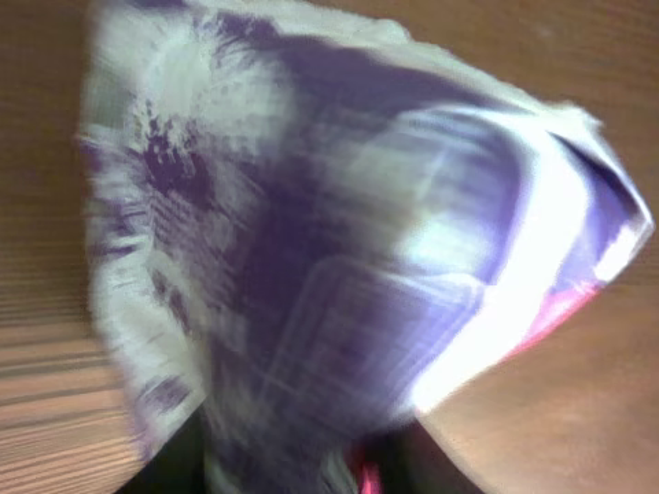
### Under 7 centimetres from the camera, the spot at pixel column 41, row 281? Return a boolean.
False

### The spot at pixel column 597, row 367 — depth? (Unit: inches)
Looks like 13.4 inches.

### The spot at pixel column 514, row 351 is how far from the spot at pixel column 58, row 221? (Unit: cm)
approx 26.0 centimetres

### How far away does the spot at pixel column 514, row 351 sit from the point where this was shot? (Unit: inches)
11.2 inches, roughly.

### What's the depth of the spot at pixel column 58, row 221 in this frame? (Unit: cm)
It's roughly 14.4 centimetres from the lens.

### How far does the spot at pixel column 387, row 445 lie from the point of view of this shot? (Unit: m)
It's about 0.071 metres away.

